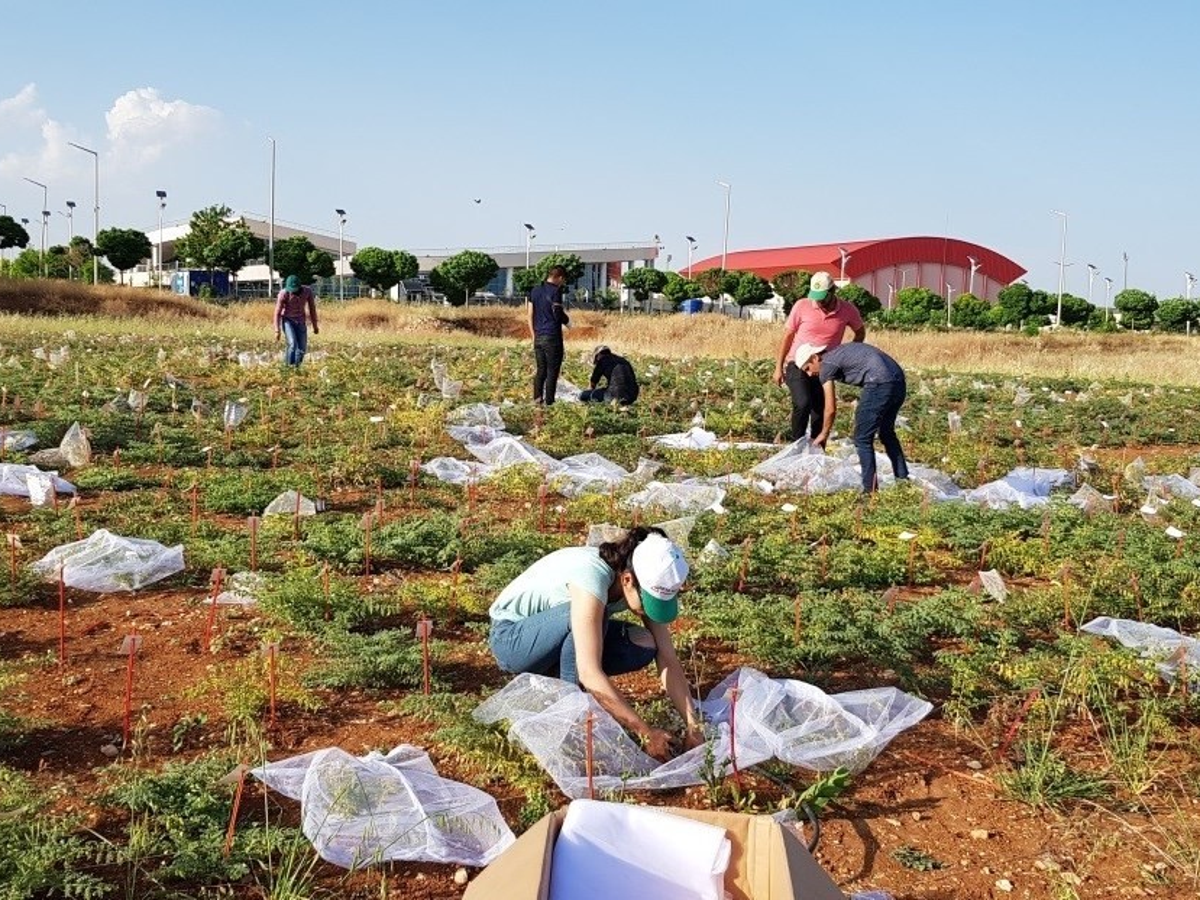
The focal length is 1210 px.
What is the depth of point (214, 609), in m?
4.45
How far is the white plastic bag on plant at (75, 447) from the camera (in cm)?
766.4
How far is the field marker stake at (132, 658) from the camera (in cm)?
347.4
